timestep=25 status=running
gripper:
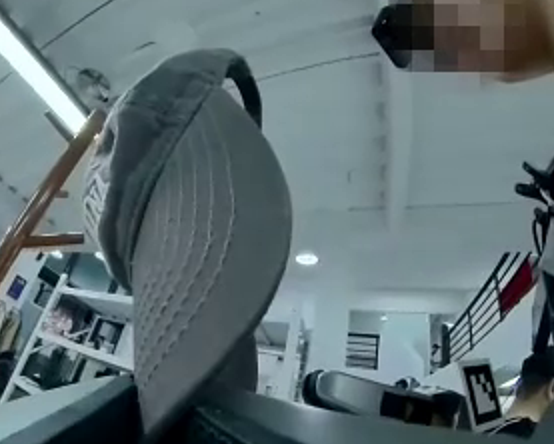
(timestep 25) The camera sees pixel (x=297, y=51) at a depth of 5.0 ft.
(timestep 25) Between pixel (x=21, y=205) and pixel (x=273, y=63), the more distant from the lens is pixel (x=21, y=205).
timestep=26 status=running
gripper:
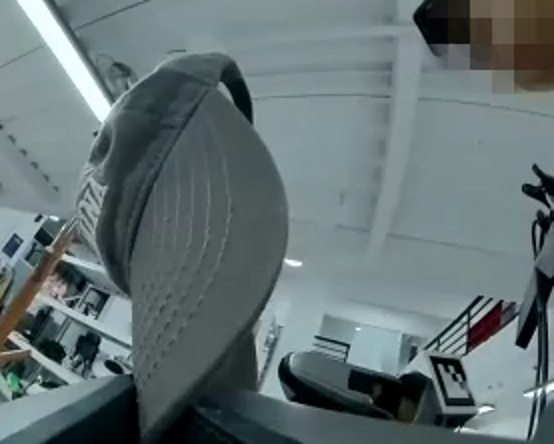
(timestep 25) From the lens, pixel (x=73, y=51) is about 4.6 ft away.
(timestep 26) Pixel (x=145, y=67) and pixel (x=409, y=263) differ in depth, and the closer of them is pixel (x=145, y=67).
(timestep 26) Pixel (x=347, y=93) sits 5.7 ft from the camera.
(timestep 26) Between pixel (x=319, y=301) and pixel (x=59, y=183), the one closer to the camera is pixel (x=319, y=301).
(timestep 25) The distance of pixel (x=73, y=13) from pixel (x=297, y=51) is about 4.1 ft.
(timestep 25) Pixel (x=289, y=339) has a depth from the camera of 5.1 ft.
